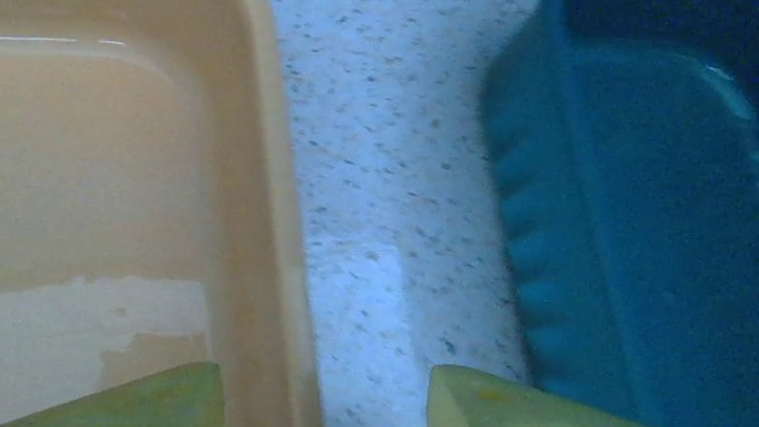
**How do I reposition the tool tip sideways and up or down so it's aimed at the orange-yellow tray at (33, 161)? Report lengths in centimetres. Reply in plain English.**
Roughly 9.4cm left and 0.0cm up.

**What's the forward offset of the orange-yellow tray at (33, 161) from the fingertips along the tool axis? Report lengths in centimetres. Reply in plain English.**
Estimated 9.3cm.

